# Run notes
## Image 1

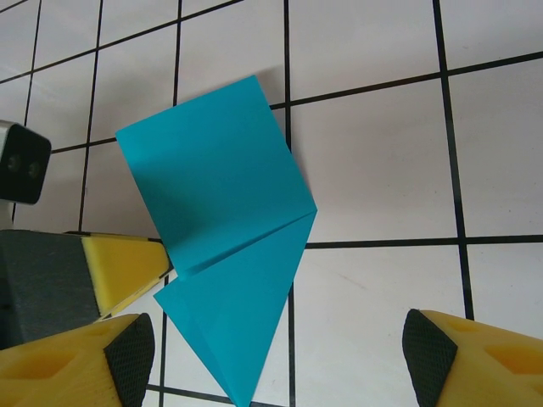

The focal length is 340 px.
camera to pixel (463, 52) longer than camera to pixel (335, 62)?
Nope

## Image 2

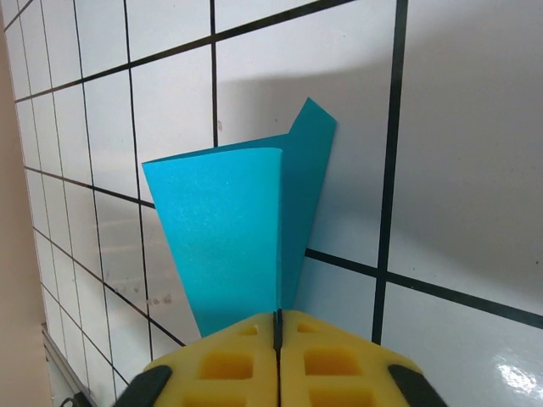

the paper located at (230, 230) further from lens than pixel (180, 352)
Yep

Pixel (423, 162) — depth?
11.0 cm

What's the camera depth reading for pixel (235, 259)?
12.8 cm

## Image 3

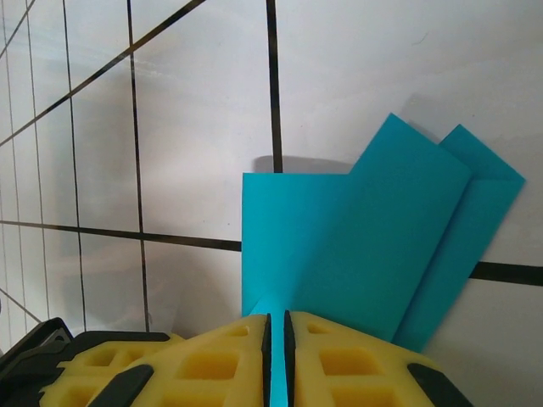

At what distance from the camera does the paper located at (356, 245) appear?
8.8 cm

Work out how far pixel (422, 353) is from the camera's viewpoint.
8.3 cm

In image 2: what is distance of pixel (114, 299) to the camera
33.1 cm

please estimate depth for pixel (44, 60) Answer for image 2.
37.6 cm

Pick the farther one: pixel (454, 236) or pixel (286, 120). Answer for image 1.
Pixel (286, 120)

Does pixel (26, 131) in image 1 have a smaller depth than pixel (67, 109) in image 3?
Yep

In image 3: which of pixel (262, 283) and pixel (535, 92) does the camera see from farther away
Pixel (262, 283)

